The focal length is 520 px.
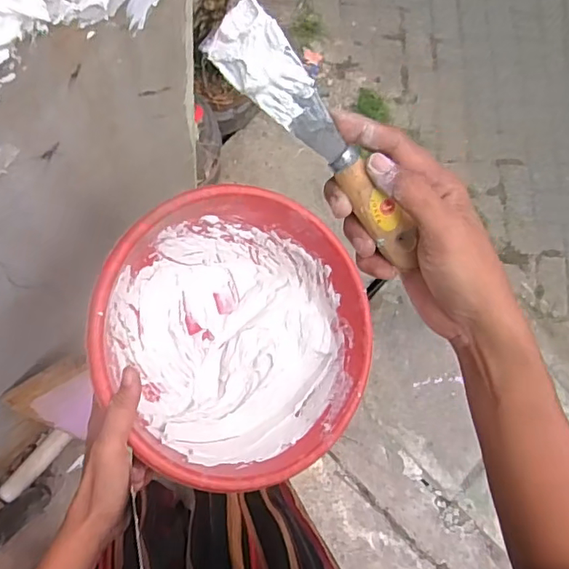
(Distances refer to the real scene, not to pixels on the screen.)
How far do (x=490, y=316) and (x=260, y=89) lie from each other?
0.172 meters

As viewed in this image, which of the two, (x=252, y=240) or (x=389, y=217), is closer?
(x=389, y=217)

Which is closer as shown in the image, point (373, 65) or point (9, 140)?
point (9, 140)

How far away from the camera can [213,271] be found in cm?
53.3

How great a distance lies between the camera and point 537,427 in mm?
317

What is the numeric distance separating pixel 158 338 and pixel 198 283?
0.221ft

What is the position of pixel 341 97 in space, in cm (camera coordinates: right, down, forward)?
(17.1, -55.6, 157.7)

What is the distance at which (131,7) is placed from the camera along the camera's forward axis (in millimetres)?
331

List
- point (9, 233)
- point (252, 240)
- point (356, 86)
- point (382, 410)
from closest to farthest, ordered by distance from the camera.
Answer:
point (9, 233)
point (252, 240)
point (382, 410)
point (356, 86)

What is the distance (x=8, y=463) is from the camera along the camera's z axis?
3.566 ft

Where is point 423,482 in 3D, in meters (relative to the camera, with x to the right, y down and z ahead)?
(0.377, 0.534, 1.388)

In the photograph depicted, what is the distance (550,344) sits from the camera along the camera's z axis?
5.083 feet

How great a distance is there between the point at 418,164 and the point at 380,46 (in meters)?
1.473

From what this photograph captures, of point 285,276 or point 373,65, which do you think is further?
point 373,65

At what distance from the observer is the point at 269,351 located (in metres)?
0.521

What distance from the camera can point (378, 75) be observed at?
5.200ft

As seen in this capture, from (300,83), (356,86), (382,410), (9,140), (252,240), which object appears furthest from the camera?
(356,86)

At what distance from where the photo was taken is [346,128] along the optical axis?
28.1 cm

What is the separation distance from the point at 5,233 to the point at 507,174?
1.517 metres

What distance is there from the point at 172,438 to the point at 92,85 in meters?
0.288

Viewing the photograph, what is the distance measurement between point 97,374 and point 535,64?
175.0 cm

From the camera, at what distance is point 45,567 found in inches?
13.62

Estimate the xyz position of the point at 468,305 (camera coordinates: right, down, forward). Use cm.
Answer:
(9.9, 1.1, 27.8)
